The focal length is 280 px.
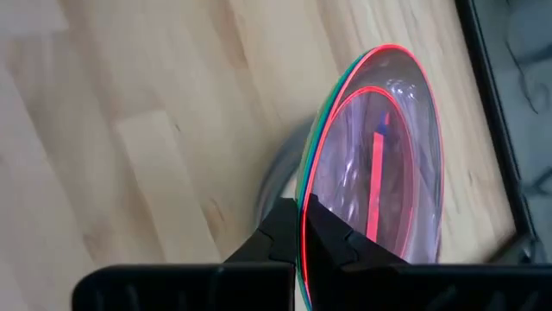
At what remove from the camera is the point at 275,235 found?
72 millimetres

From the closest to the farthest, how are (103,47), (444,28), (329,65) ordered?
(103,47) < (329,65) < (444,28)

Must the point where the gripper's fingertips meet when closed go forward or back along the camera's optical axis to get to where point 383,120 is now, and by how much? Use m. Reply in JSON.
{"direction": "forward", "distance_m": 0.051}

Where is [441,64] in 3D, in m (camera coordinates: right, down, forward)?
(0.254, -0.141, 0.421)

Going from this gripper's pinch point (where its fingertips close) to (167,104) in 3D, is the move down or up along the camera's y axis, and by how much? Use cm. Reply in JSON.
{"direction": "up", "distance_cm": 6.6}

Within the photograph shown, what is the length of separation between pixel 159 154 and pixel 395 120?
0.635 ft

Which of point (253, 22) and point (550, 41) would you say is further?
point (550, 41)

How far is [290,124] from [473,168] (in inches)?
13.21

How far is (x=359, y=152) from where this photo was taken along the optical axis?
0.15 m

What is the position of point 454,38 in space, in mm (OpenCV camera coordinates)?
(286, -188, 438)

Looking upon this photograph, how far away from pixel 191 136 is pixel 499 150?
0.51 m

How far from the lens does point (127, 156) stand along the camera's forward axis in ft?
0.78

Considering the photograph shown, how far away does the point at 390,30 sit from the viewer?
0.38 metres

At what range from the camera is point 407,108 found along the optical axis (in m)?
0.16

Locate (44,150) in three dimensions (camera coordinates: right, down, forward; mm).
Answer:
(-177, -5, 213)

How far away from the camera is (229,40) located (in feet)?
0.92

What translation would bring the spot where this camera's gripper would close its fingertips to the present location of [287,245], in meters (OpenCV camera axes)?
(-0.007, 0.003, -0.043)

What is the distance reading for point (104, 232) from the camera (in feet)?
0.74

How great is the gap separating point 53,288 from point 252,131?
20.7 centimetres

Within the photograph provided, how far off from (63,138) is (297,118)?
215 millimetres

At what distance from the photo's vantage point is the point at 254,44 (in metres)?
0.29

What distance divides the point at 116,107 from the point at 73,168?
59 mm

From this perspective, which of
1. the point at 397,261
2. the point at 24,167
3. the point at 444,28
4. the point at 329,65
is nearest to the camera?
the point at 397,261

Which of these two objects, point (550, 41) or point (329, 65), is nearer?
point (329, 65)

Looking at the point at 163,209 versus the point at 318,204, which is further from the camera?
the point at 163,209

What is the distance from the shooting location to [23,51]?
0.693ft

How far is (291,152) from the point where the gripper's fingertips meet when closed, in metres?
0.19
